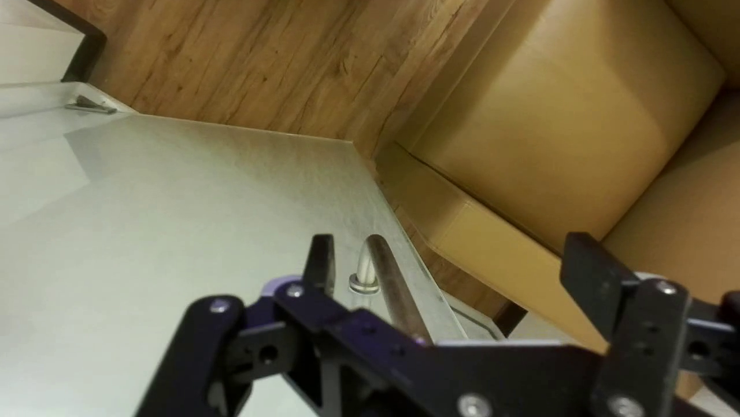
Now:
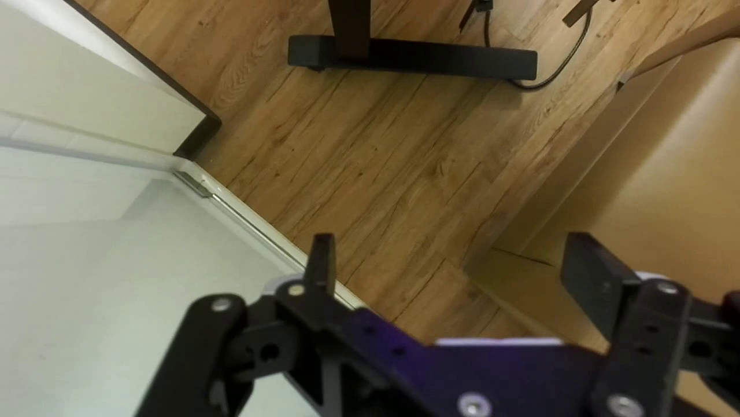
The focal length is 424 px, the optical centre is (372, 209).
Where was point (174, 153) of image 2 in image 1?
[62, 79]
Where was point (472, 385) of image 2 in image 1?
on the gripper
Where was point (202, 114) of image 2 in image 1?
[80, 34]
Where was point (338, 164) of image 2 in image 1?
[241, 71]
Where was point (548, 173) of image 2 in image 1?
[446, 61]
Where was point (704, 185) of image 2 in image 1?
[553, 84]
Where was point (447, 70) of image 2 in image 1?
out of view
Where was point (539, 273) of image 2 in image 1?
[419, 173]
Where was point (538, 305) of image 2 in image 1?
[413, 204]
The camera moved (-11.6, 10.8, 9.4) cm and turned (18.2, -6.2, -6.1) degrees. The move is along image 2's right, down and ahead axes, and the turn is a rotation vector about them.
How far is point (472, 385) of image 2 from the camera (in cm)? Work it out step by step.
Match in image 1: it moves with the camera, so can't triangulate
Depth by eye ≈ 7.4 cm
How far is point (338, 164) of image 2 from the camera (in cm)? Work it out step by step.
Match in image 1: (241, 71)
Lens distortion: small
Without the rotation = (241, 71) rotated by (-18.2, 6.2, 6.1) degrees = (303, 202)
Disparity in y = 202 - 164 = 38 px
Pixels from centre = 202 - 209 = -7 px
Depth = (focal length × move down - pixels from centre × move ahead) / disparity = (424 × 10.8 - (-7) × 9.4) / 38 = (4579.2 - (-65.8)) / 38 = 4645 / 38 = 122.2 cm
